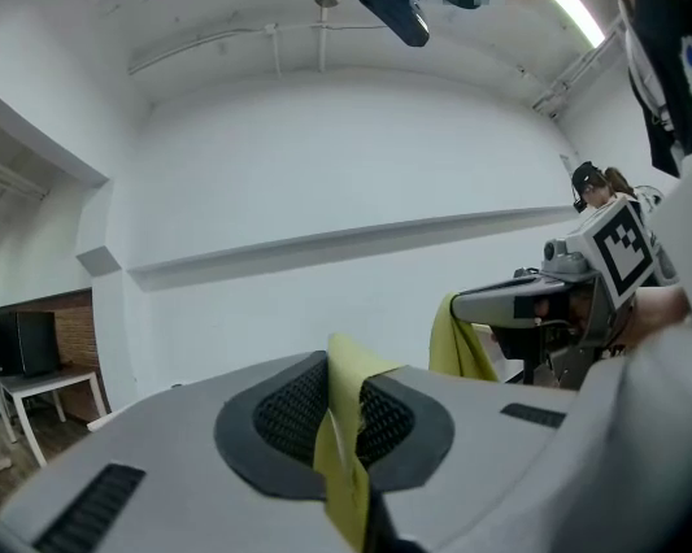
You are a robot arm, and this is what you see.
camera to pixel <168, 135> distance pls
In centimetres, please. ~96.0cm
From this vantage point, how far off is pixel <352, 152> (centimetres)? ~114.4cm
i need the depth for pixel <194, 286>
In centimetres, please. ~108.2cm
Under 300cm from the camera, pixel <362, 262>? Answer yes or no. yes
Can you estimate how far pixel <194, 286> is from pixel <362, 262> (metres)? ~1.126m
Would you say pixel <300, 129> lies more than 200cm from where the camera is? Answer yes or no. no
